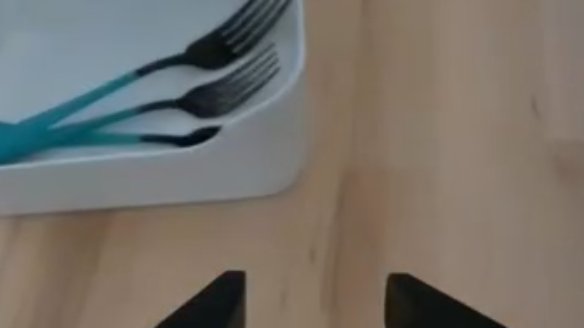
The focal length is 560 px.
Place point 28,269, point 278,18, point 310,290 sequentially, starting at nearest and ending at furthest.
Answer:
point 310,290
point 28,269
point 278,18

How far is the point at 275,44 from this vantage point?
0.296m

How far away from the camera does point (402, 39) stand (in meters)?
0.304

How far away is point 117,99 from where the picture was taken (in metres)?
0.302

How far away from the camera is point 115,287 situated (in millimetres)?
255

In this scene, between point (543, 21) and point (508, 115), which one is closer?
point (508, 115)

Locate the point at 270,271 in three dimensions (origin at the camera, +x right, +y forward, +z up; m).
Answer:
(-0.010, 0.250, -0.048)

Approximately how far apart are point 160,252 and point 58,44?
13.4cm

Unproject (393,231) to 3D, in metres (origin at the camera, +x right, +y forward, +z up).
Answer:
(0.045, 0.253, -0.031)

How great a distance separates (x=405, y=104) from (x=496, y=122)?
0.043 meters

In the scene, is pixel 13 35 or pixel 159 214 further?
pixel 13 35

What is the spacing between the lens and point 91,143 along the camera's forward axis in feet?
0.956

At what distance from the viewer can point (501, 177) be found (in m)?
0.260

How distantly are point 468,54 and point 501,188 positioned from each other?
7.6 cm

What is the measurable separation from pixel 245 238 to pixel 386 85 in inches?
4.17

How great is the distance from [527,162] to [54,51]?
0.250m

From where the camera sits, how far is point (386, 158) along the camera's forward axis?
271 millimetres

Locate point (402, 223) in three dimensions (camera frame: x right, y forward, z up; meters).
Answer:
(0.049, 0.254, -0.027)

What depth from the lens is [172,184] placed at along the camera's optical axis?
0.830 feet

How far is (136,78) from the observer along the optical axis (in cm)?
30.5

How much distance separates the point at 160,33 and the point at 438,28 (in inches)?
5.78

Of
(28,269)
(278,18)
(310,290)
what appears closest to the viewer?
(310,290)

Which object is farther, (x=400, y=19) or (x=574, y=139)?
(x=400, y=19)
